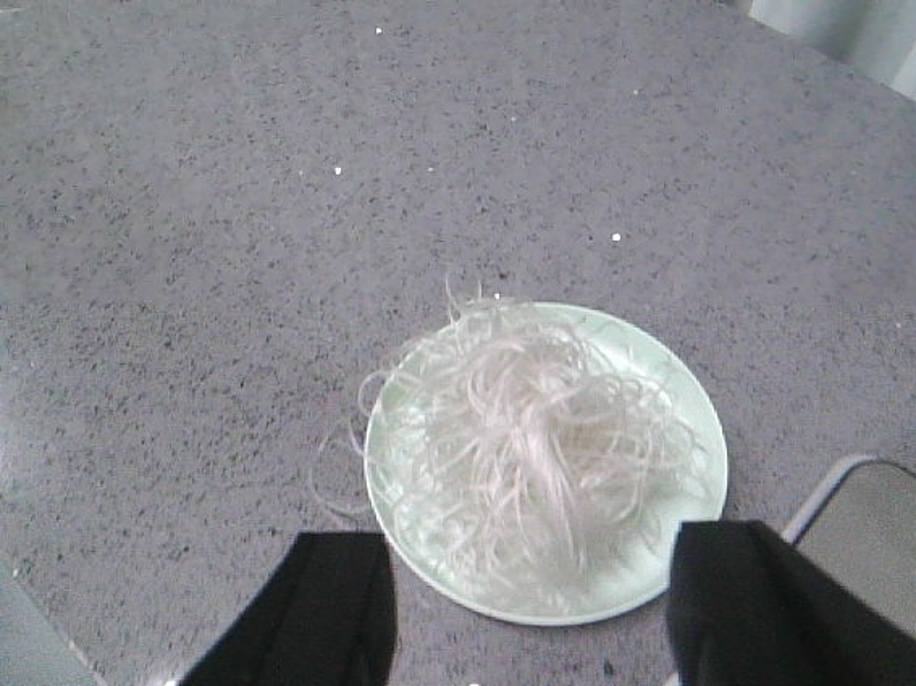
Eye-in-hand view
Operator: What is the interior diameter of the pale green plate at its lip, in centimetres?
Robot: 17.2
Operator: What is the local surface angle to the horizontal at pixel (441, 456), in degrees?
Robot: 70
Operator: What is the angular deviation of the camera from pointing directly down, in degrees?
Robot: 35
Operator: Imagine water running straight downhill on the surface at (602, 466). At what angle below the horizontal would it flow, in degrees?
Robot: 39
